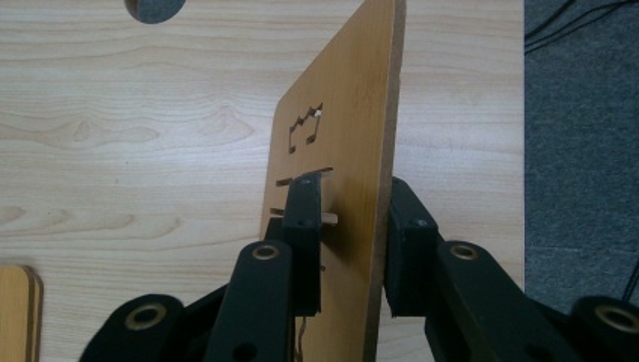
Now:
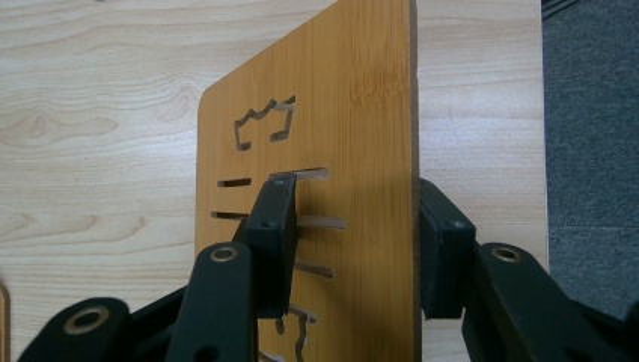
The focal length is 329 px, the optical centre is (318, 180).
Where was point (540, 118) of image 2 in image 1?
[521, 153]
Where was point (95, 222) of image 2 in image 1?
[132, 221]
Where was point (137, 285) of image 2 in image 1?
[170, 279]
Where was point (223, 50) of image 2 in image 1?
[260, 77]
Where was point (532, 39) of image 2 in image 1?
[517, 91]
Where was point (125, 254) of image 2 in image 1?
[160, 250]
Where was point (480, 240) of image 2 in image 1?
hidden
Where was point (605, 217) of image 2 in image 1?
[567, 239]
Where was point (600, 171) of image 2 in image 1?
[564, 197]
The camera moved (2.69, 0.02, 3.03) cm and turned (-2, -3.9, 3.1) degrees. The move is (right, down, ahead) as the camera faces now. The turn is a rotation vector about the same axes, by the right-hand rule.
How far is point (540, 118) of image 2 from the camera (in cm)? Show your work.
Match in image 1: (521, 153)
Lens distortion: small
With the camera's turn undone = (521, 153) rotated by (2, 3.9, -3.1) degrees = (552, 128)
Disparity in x = 552 - 540 = 12 px
Pixels from centre = 552 - 318 = 234 px
Depth = (focal length · move right - pixels from centre · move ahead) / disparity = (329 · 2.69 - 234 · 3.03) / 12 = (885.01 - 709.02) / 12 = 175.99 / 12 = 14.7 cm
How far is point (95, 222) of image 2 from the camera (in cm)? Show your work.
Match in image 1: (132, 221)
Lens distortion: small
With the camera's turn undone = (132, 221) rotated by (2, 3.9, -3.1) degrees = (163, 217)
Disparity in x = 163 - 95 = 68 px
Pixels from centre = 163 - 318 = -155 px
Depth = (focal length · move right - pixels from centre · move ahead) / disparity = (329 · 2.69 - (-155) · 3.03) / 68 = (885.01 - (-469.65)) / 68 = 1354.66 / 68 = 19.9 cm
